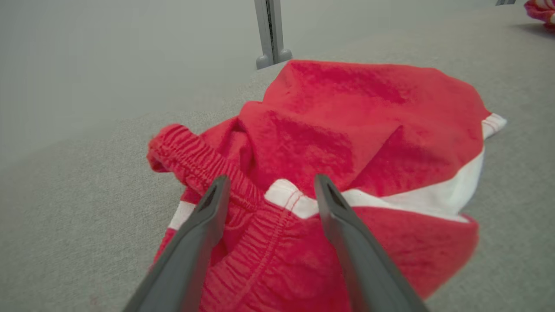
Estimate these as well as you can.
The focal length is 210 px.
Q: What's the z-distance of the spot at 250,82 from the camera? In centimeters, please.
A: The camera is 29.3 centimeters from the spot at 250,82.
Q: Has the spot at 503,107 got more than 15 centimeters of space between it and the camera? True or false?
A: True
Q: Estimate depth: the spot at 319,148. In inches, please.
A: 5.4 inches.
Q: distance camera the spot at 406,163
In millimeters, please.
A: Approximately 140 millimeters.
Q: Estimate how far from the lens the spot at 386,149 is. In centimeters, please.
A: 13.9 centimeters from the camera.
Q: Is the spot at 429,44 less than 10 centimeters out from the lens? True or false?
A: False
